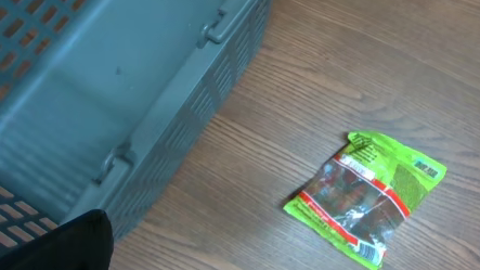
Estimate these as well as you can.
How wide should I open the fingers to get around the green packet?
(A) 8.4 cm
(B) 12.1 cm
(B)
Tell me how far it is between the basket @ <108, 1> and the green packet @ <371, 185>.
(A) 9.5 cm
(B) 97.7 cm
(C) 20.6 cm
(D) 44.9 cm
(D)
